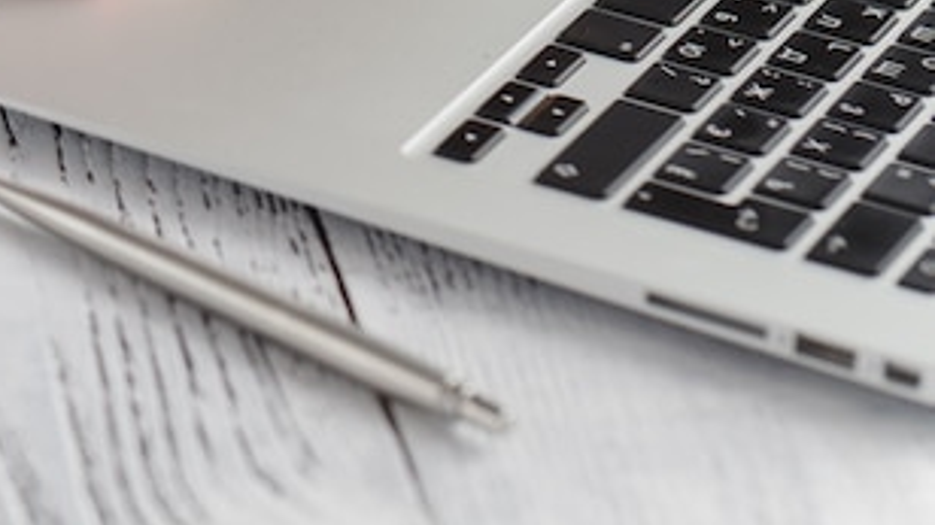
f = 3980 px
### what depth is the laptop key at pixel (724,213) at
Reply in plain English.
It's about 82.0 centimetres away.

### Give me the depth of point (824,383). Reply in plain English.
The depth is 81.5 centimetres.

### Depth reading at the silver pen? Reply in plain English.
Its depth is about 81.6 centimetres.

